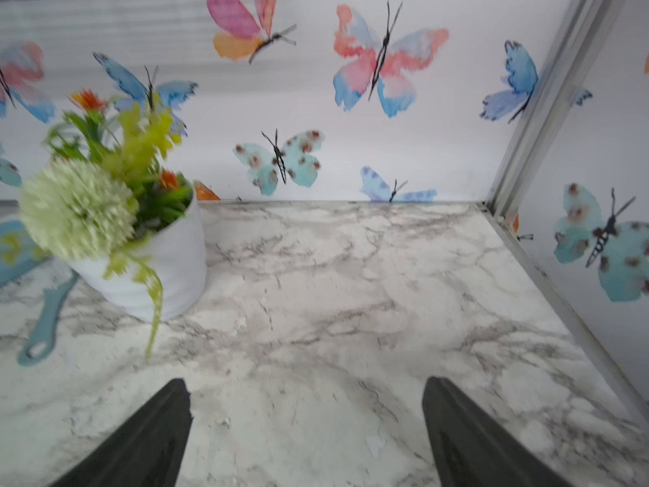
- sensor-to-surface at (391, 312) distance: 31.7 cm
- the surface at (352, 46) ↔ the surface at (440, 269) distance: 29.8 cm
- farther one between the surface at (241, 416) and the surface at (440, 269): the surface at (440, 269)
- which nearer the surface at (20, 322) vs the surface at (85, 24): the surface at (20, 322)
